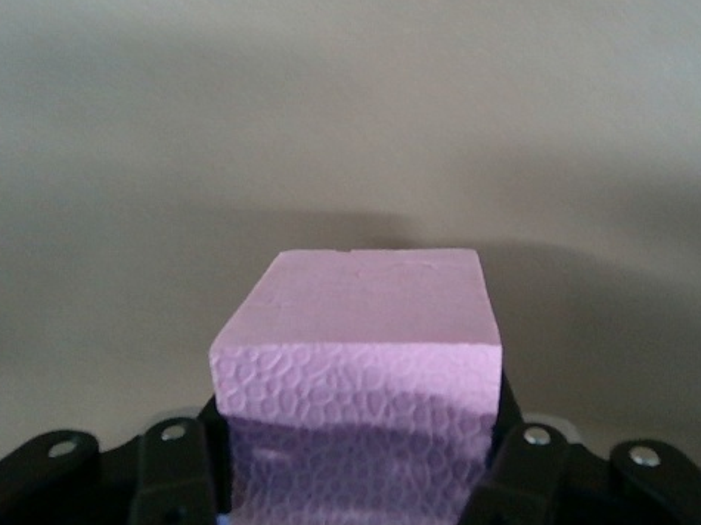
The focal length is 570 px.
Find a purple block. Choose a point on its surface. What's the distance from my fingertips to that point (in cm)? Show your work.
Where the fingertips would meet: pixel (371, 398), depth ≈ 16.4 cm
Purple block: pixel (354, 363), depth ≈ 11.4 cm
Forward = object depth − fingertip depth = 11.4 − 16.4 = -5.0 cm
Right of the fingertips ≈ 0.0 cm
Down from the fingertips ≈ -2.6 cm
Total distance = √(forward² + right² + down²) = √((-5.0)² + 0.0² + (-2.6)²) = 5.6 cm
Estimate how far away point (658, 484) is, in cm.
9.8
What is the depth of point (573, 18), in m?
0.207
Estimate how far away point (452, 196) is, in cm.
22.4
